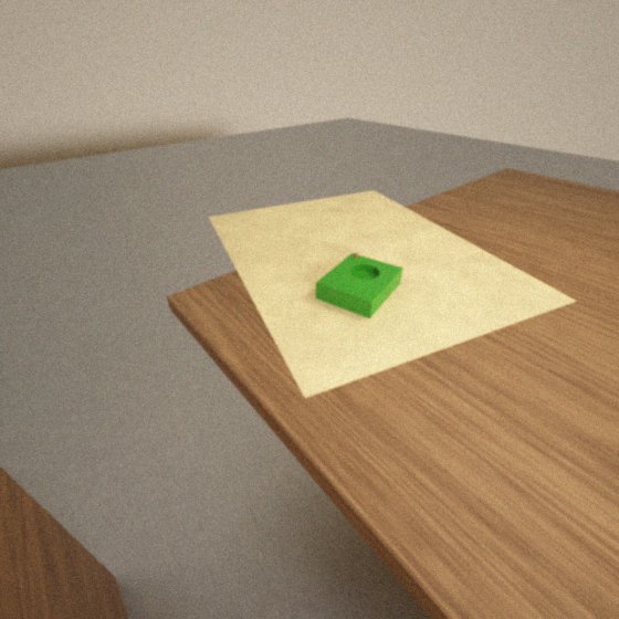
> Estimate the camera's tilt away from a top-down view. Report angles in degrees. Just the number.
53
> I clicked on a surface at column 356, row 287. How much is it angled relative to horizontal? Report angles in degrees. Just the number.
0
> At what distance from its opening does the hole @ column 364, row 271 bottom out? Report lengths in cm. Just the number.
1
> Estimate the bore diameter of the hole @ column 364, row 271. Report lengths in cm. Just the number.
4
